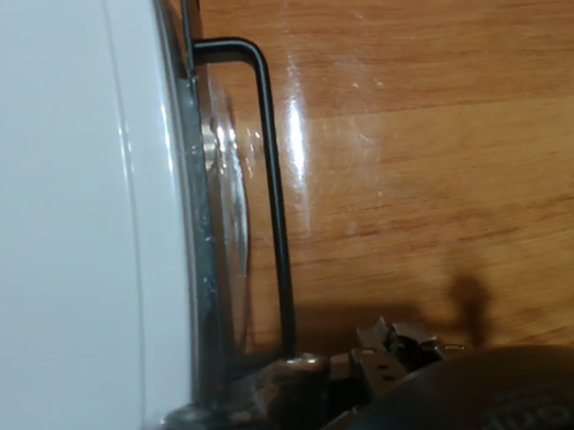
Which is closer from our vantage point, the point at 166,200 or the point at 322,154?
the point at 166,200

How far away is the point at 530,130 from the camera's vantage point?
37.3 cm

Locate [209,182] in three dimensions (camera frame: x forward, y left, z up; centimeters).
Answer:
(21.0, 3.0, 1.3)

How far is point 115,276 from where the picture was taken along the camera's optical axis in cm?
17.7

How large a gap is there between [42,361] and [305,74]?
26.3cm

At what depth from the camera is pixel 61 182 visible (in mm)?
177

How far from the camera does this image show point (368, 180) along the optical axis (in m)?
0.375

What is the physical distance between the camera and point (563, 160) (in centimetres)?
37.3

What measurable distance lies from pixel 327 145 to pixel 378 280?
101 millimetres

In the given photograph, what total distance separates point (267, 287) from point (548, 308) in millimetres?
195

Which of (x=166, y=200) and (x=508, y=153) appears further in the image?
(x=508, y=153)

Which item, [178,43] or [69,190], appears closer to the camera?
[69,190]

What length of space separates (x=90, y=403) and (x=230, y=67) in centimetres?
26.0

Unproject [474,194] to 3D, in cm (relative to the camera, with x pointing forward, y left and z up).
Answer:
(37.4, -13.0, 1.5)

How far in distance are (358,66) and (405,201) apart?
9.9 cm

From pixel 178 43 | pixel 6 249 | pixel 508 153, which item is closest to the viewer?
pixel 6 249

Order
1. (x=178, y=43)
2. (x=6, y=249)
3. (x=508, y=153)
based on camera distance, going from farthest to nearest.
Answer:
(x=508, y=153)
(x=178, y=43)
(x=6, y=249)

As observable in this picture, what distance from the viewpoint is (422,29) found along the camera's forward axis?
14.73 inches

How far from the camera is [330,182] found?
37.6 cm

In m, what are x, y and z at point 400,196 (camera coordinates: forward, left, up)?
(0.375, -0.079, 0.013)

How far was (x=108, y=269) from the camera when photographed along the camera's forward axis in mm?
177

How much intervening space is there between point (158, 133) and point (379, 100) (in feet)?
0.750

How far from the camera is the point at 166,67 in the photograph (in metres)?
0.185
